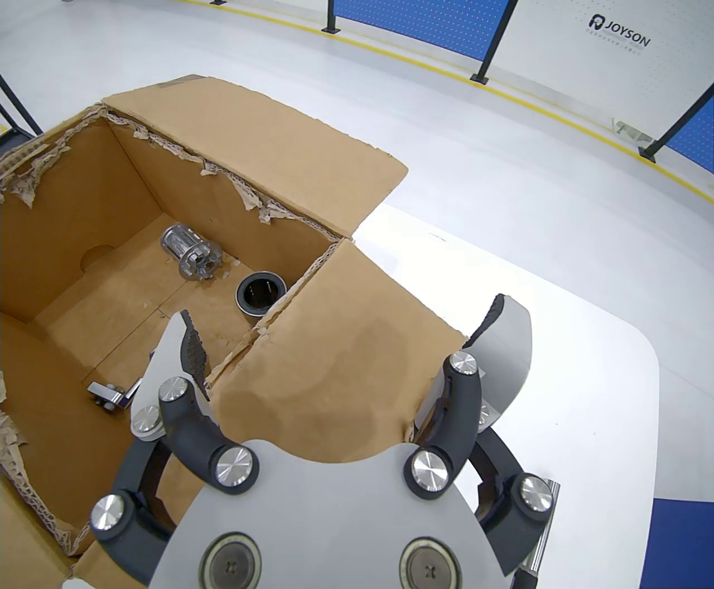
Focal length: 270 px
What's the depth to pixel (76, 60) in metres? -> 1.88
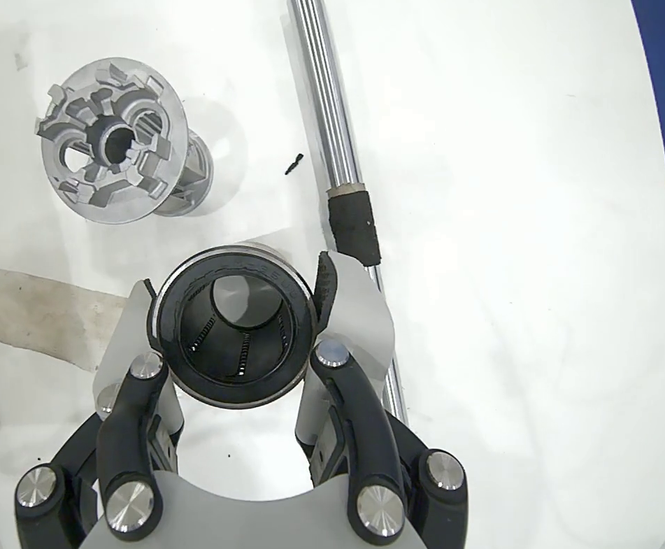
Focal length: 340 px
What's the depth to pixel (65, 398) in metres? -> 0.71
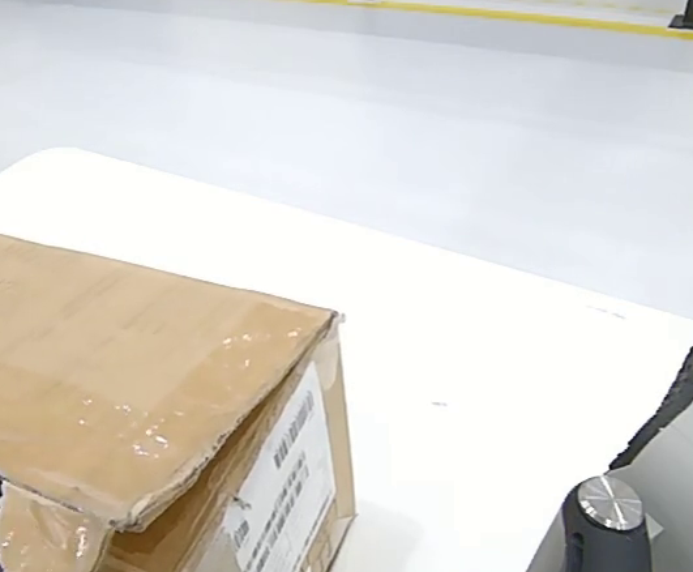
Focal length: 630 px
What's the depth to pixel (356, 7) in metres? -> 2.96
